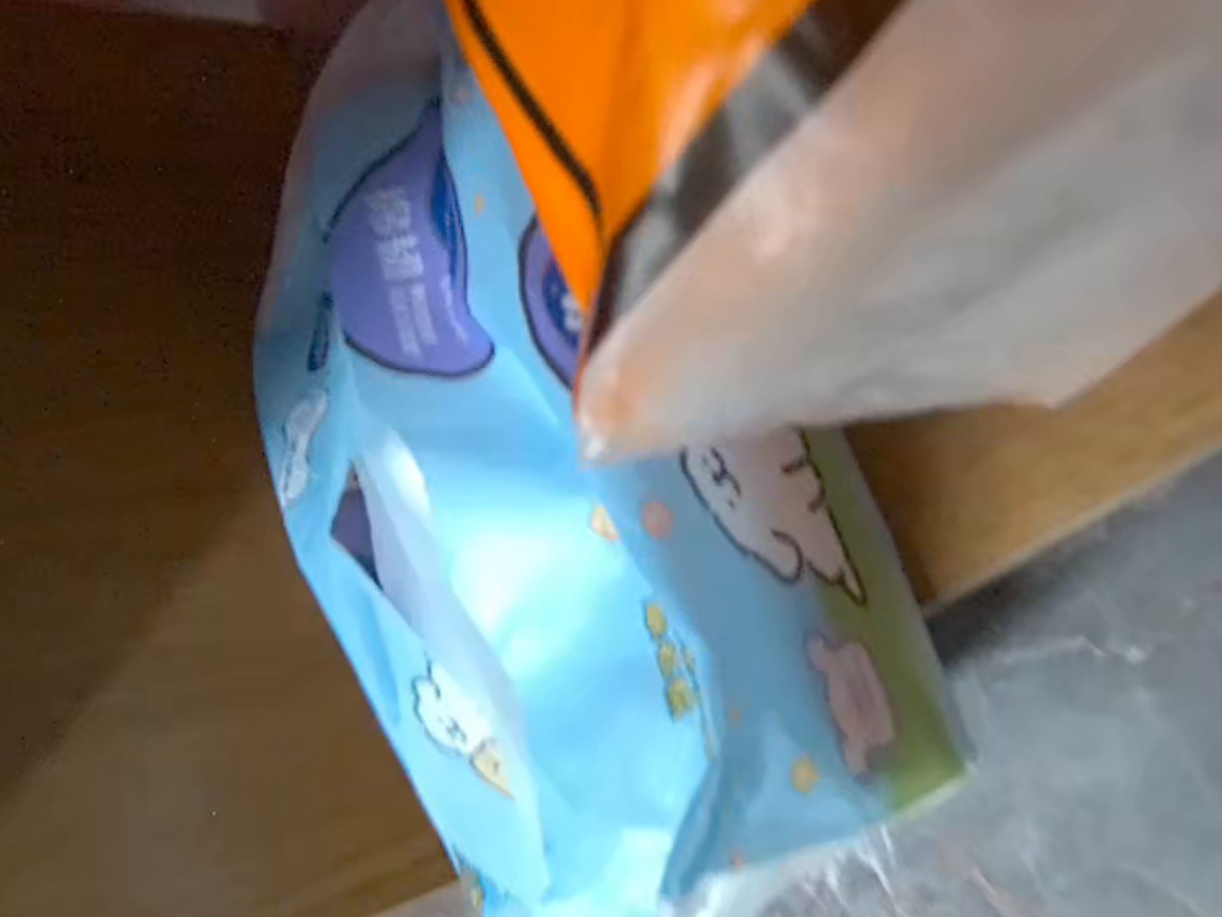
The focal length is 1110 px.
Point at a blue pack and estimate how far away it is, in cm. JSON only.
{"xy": [639, 643], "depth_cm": 14.5}
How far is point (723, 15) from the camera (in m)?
0.066
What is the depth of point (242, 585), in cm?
28.0
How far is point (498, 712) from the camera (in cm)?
16.7
